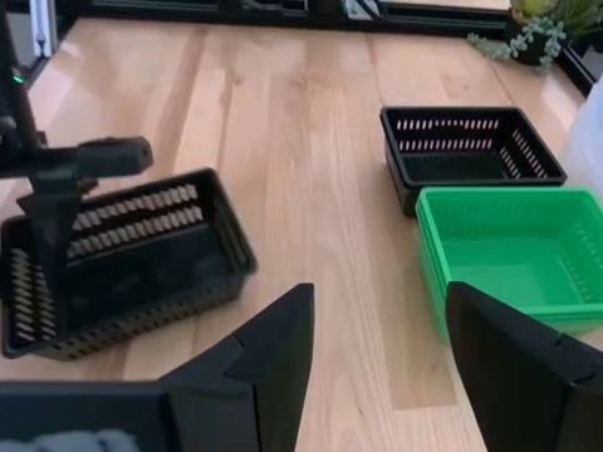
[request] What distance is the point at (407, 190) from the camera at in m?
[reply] 0.341 meters.
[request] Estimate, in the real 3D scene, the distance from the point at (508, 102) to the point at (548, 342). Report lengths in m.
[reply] 0.541 meters.
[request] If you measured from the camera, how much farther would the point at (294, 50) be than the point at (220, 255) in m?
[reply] 0.226 meters.
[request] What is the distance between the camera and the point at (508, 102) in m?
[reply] 0.518 meters.
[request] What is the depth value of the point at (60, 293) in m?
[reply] 0.318 meters.
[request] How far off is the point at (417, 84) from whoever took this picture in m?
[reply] 0.536 meters.
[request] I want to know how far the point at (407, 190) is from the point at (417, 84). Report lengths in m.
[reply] 0.261 meters.
